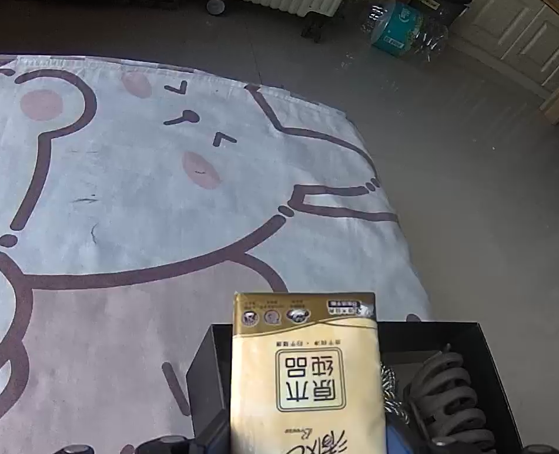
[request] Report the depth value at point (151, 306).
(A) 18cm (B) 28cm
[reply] B
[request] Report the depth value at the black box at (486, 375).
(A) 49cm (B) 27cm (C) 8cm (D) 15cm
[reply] B
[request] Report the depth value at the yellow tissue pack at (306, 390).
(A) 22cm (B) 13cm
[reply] B
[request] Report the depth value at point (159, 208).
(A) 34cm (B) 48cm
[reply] A
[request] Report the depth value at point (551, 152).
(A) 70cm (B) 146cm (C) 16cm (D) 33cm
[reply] B
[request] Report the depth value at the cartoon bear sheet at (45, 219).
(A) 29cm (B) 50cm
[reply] A
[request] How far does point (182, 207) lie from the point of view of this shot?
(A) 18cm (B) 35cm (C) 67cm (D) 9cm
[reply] B
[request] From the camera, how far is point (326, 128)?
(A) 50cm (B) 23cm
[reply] A
